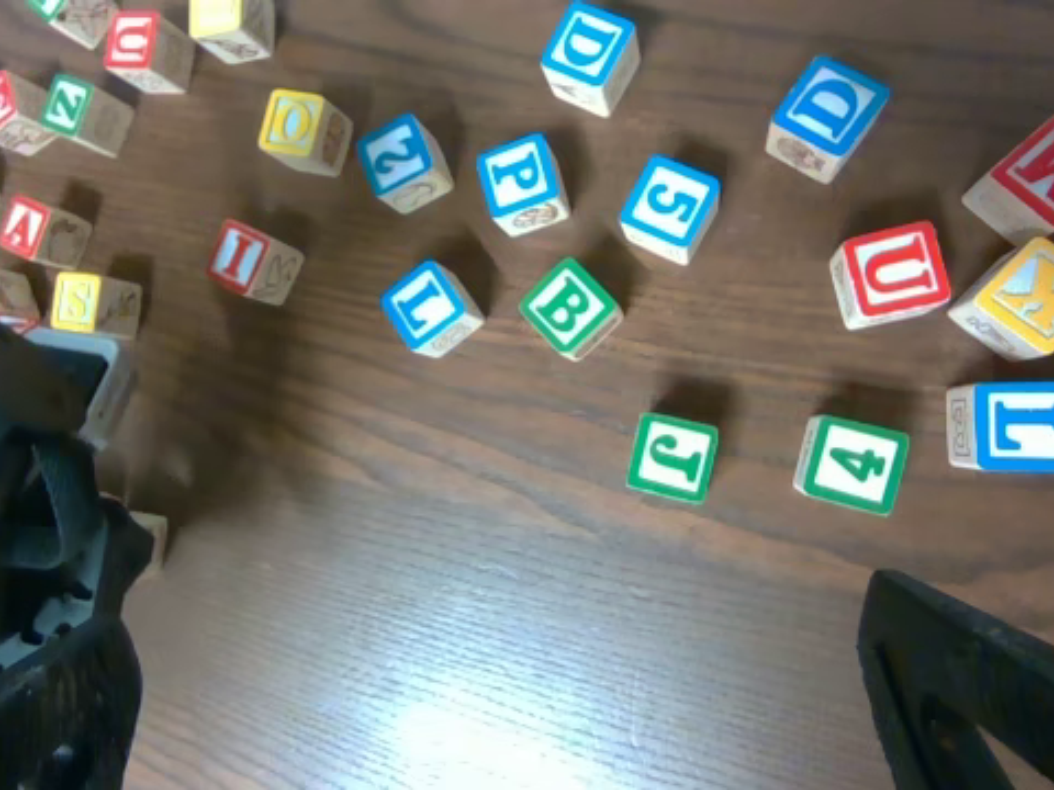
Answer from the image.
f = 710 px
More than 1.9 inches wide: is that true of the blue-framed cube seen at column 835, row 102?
no
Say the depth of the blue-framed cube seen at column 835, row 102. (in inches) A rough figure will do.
I'd say 10 inches.
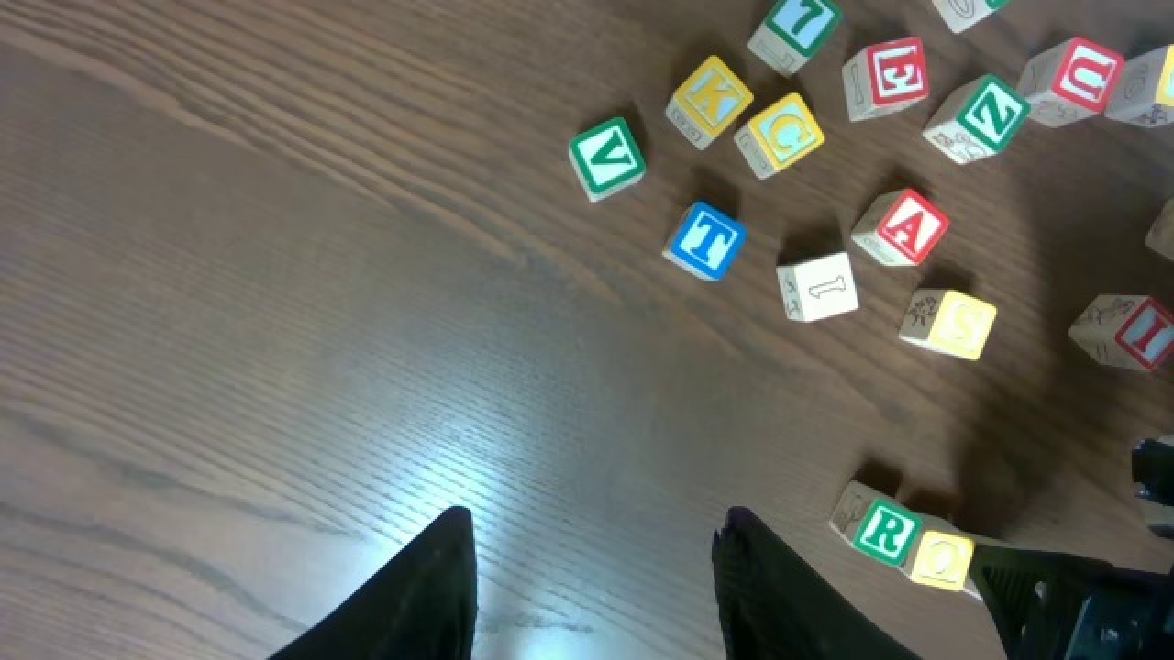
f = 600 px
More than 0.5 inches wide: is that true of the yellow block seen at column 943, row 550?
yes
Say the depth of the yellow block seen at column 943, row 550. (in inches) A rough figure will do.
I'd say 13 inches.
